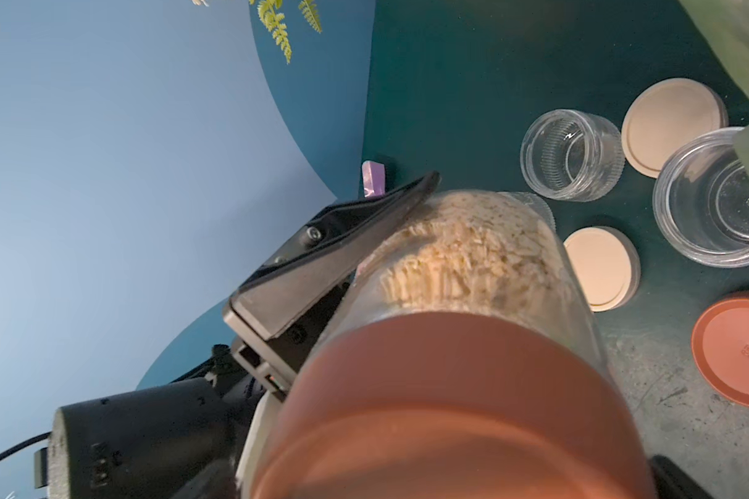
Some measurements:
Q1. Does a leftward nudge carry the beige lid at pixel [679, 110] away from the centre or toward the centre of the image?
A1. toward the centre

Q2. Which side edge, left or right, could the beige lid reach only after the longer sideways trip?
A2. left

